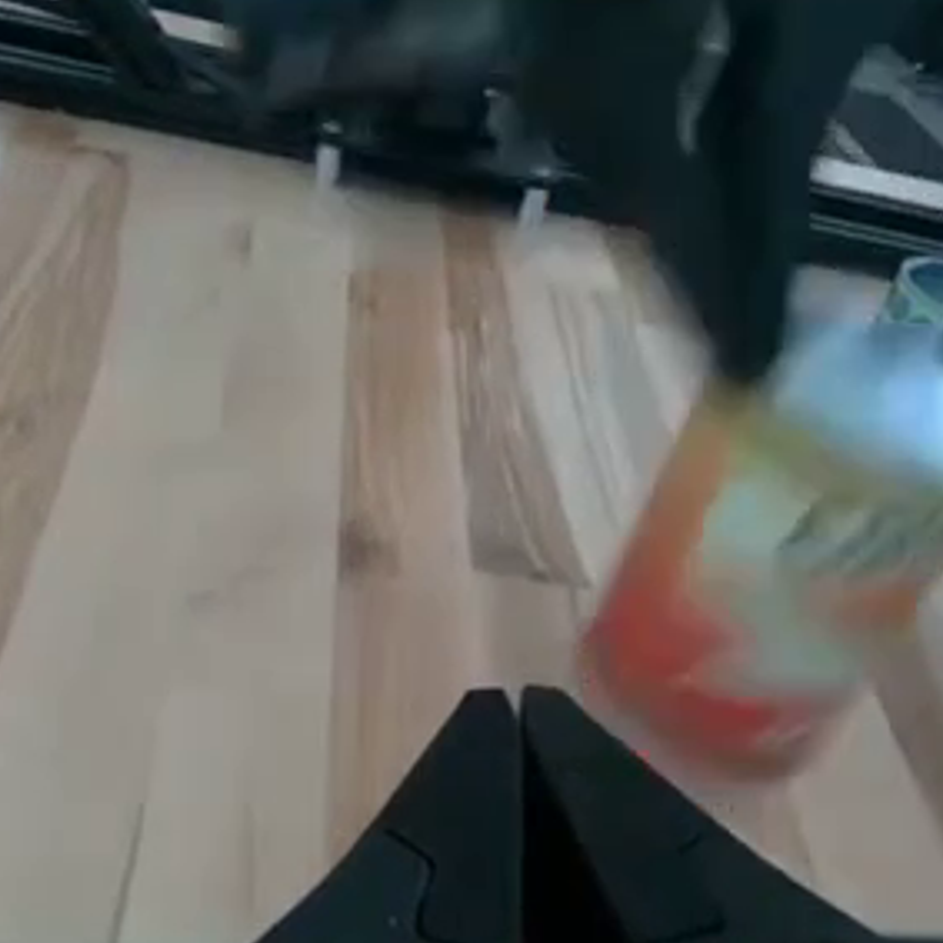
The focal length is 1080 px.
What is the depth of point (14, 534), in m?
0.312
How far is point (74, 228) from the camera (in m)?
0.448
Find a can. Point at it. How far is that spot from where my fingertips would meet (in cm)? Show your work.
Where the fingertips would meet: at (503, 741), depth ≈ 10.9 cm
Can: at (838, 468), depth ≈ 21.1 cm
Forward = object depth - fingertip depth = 21.1 - 10.9 = 10.2 cm
Right of the fingertips ≈ 7.6 cm
Down from the fingertips ≈ -3.6 cm
Total distance = √(forward² + right² + down²) = √(10.2² + 7.6² + (-3.6)²) = 13.2 cm
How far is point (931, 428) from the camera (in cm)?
21.0
